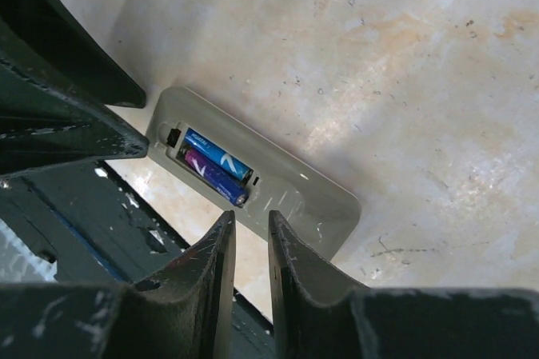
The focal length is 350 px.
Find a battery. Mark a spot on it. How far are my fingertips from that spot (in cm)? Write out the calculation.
Where the fingertips would meet: pixel (252, 217), depth ≈ 14.9 cm
Battery: pixel (217, 155), depth ≈ 19.0 cm
Ahead = object depth − fingertip depth = 19.0 − 14.9 = 4.1 cm
Right of the fingertips ≈ -2.0 cm
Down from the fingertips ≈ -2.8 cm
Total distance = √(ahead² + right² + down²) = √(4.1² + (-2.0)² + (-2.8)²) = 5.4 cm
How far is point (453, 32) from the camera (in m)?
0.156
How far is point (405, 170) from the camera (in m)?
0.176
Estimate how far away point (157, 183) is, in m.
0.236
